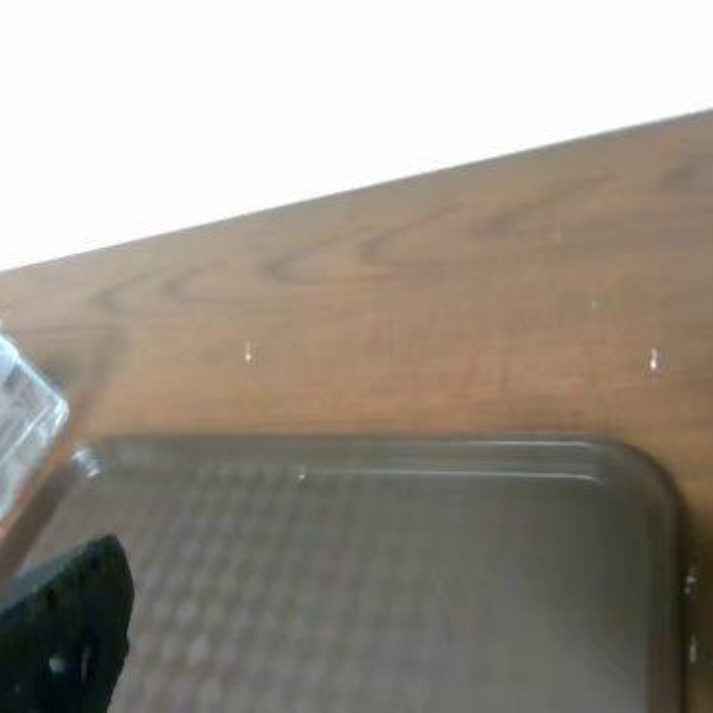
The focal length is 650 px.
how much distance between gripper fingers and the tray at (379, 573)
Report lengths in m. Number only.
0.242
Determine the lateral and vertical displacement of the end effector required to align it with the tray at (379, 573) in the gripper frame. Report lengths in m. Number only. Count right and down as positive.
(-0.026, 0.164)
